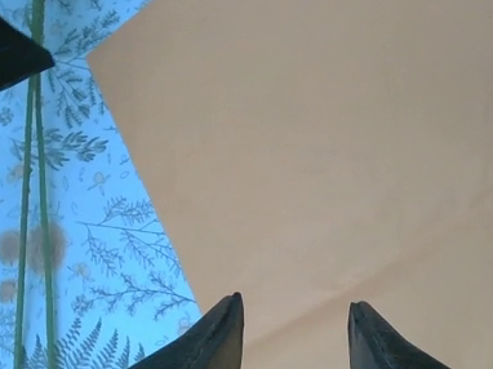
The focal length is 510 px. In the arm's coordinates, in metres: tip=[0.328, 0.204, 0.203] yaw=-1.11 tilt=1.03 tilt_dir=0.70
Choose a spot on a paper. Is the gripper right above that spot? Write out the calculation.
Paper: pixel (376, 132)
Going straight down, the gripper lands at: (404, 307)
Offset right in the image ≈ -0.016 m
Offset up in the image ≈ 0.116 m
Image right, in the arm's axes = (cos(yaw), sin(yaw)) = (cos(-1.11), sin(-1.11)) = (0.445, -0.896)
Image up, in the arm's axes = (-sin(yaw), cos(yaw)) = (0.896, 0.445)
Move = offset right × image right + offset up × image up = -0.016 × (0.445, -0.896) + 0.116 × (0.896, 0.445) = (0.097, 0.066) m
Goal = tip + move = (0.328, 0.204) + (0.097, 0.066) = (0.425, 0.270) m
Length of the move = √(0.097² + 0.066²) = 0.117 m
Lined up (within 0.02 m)? 0.117 ≥ 0.02, so no
